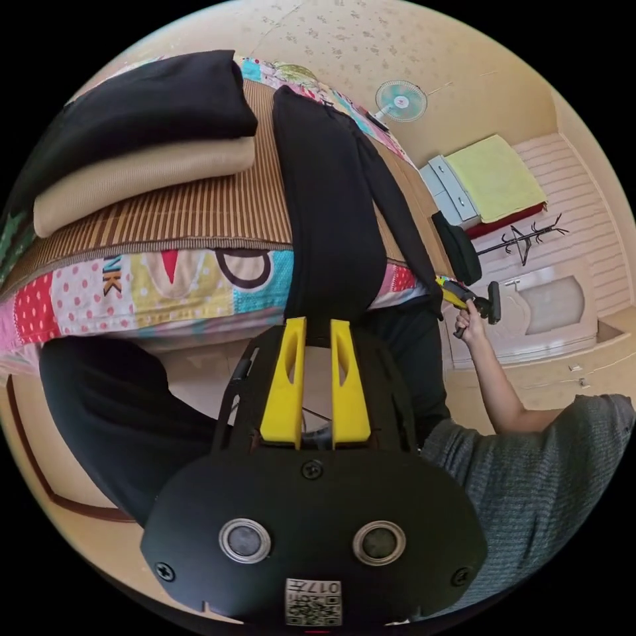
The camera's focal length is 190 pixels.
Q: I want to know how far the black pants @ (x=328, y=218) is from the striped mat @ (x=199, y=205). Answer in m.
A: 0.200 metres
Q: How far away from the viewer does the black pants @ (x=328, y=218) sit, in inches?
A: 11.2 inches
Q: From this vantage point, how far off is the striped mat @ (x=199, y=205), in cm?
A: 18.4 centimetres
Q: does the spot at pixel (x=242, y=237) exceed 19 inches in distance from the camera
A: no
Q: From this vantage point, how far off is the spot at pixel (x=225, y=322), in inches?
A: 9.5 inches
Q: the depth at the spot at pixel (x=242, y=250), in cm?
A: 21.3 centimetres
